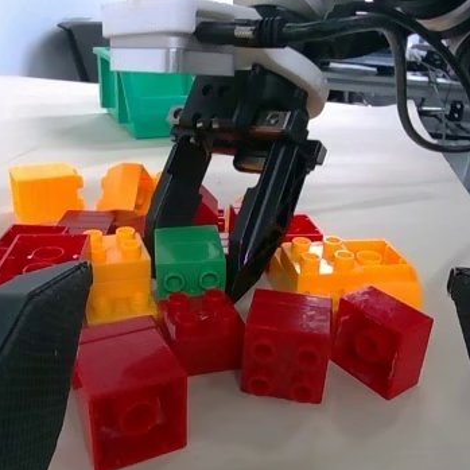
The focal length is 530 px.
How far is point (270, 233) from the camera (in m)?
0.237
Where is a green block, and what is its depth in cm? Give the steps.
Location: (190, 257)
Endpoints: (155, 264), (224, 257)
Span in the image = √((224 − 155)² + (264 − 257)²) = 69 px
Real span ≈ 2.8 cm
Distance from the camera = focal length × real span / span in the image = 530 × 2.8 / 69 = 21.5 cm
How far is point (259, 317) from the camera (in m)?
0.186
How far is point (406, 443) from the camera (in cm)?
17.7
